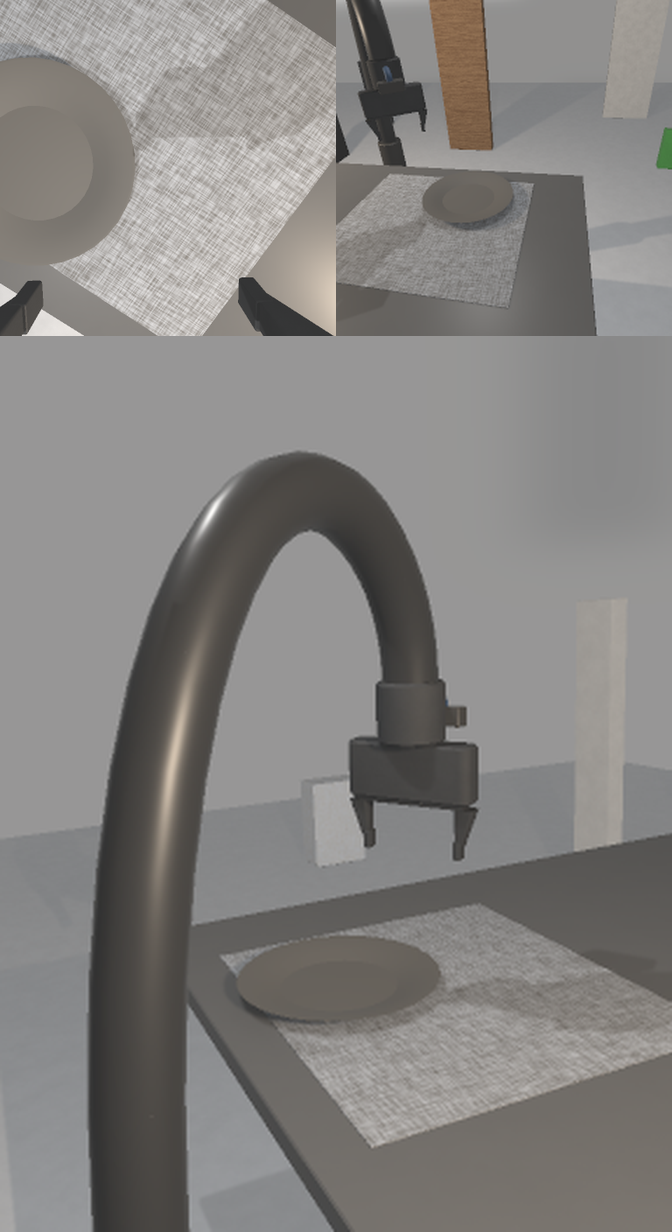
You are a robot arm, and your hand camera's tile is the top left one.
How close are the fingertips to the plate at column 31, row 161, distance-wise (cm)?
The gap is 25.7 centimeters.
